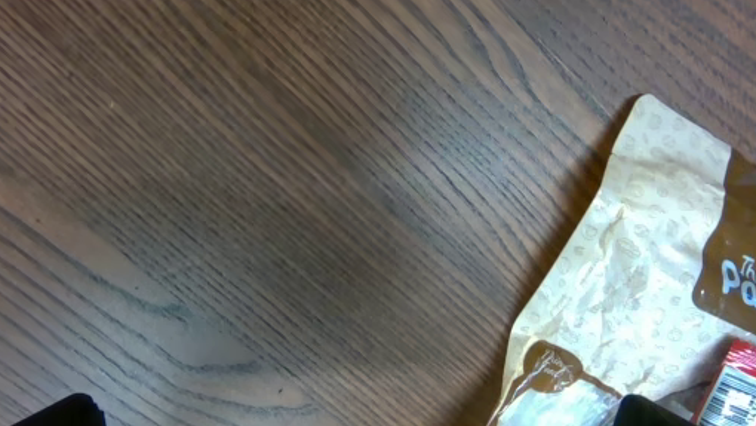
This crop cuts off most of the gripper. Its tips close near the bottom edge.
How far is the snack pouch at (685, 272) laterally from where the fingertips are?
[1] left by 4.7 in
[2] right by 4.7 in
2

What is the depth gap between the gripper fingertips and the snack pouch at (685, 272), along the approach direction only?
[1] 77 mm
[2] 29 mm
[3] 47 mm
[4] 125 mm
1

